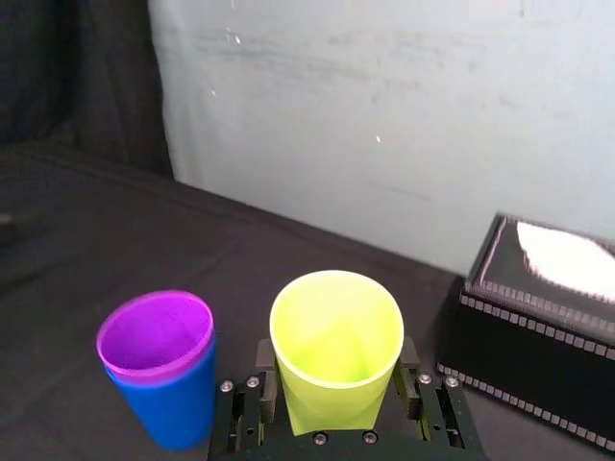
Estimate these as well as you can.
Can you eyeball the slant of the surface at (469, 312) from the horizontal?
88 deg.
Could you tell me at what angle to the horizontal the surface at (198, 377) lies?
85 deg.
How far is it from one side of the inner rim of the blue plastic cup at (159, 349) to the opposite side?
5.7 cm.
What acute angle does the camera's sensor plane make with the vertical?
32 deg.
